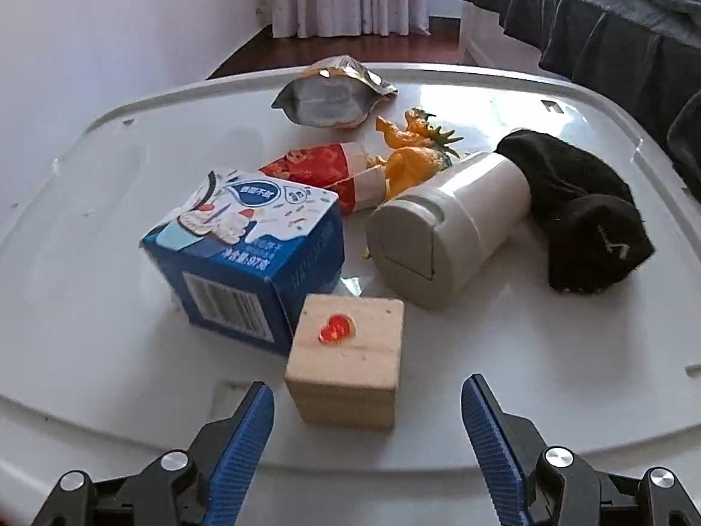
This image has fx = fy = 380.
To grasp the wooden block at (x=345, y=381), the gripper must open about 3.4 cm.
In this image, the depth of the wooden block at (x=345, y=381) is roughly 10.8 cm.
